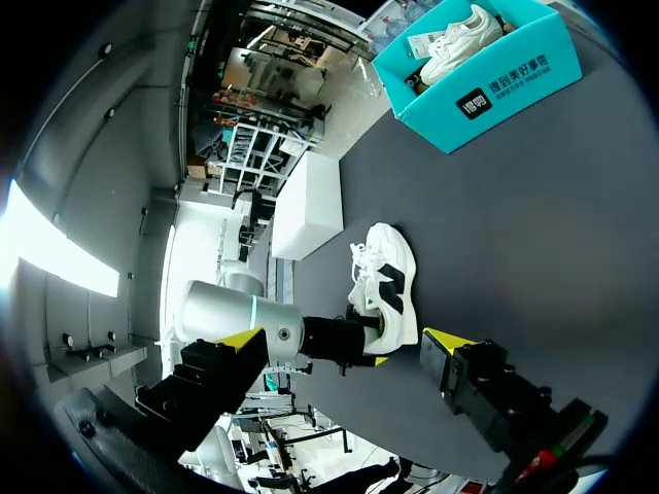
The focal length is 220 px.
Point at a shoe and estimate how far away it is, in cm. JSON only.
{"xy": [385, 261], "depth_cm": 45.4}
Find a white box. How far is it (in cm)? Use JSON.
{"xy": [307, 210], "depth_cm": 64.7}
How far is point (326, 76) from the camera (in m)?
3.65
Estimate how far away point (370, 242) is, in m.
0.50
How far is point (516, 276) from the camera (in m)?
0.26
